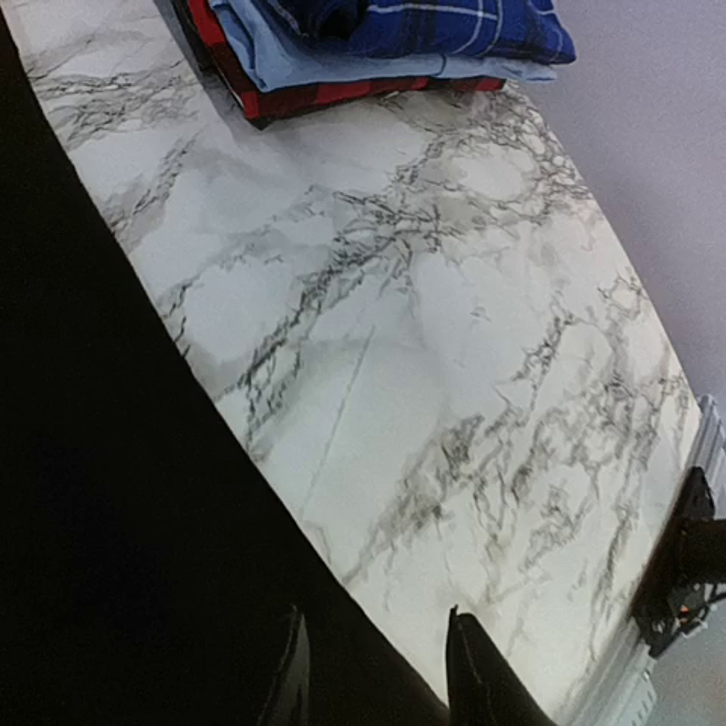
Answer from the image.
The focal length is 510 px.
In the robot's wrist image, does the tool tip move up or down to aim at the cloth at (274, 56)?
up
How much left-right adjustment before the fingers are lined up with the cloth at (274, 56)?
left by 1.9 inches
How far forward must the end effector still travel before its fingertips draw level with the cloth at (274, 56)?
about 7.7 inches
